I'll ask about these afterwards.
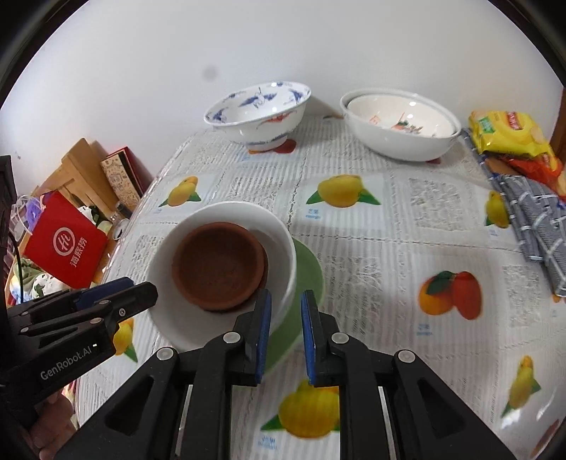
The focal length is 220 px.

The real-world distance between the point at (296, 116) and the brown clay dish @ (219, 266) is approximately 249 mm.
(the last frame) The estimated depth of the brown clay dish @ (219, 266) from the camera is 169 mm.
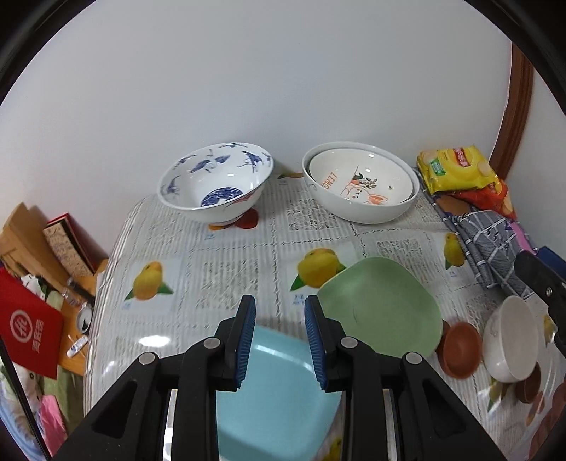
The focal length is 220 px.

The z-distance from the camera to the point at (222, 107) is 317 mm.
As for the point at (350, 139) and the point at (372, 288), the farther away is the point at (350, 139).
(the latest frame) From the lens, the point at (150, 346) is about 219 mm away.
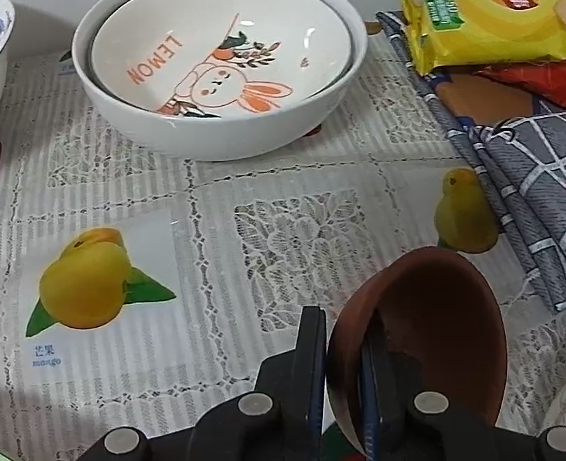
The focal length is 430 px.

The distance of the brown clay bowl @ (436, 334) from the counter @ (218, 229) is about 153 mm.
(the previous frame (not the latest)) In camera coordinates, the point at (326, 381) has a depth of 66 mm.
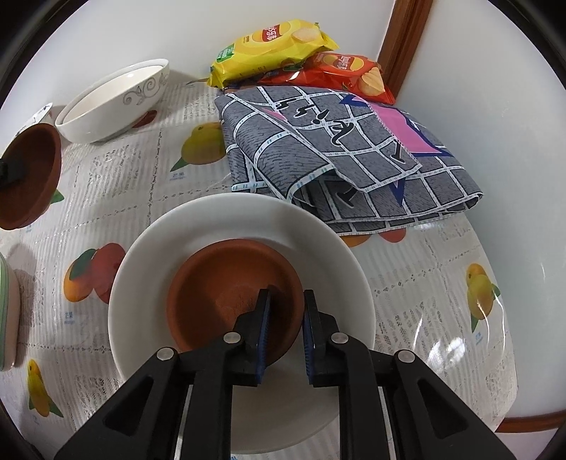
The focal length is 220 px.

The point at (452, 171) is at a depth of 185 mm.
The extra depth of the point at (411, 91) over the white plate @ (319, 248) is 235 mm.
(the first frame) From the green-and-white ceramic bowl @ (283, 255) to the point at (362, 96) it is 340 mm.
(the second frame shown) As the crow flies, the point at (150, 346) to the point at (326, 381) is 249 mm.
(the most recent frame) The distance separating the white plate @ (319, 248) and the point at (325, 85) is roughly 271 mm.
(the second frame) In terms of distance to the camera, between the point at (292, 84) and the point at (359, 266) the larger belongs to the point at (292, 84).
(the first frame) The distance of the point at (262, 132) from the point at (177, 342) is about 279 mm.
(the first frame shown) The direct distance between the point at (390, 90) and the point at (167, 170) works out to 468 mm.
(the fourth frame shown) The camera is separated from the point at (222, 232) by 116 mm.
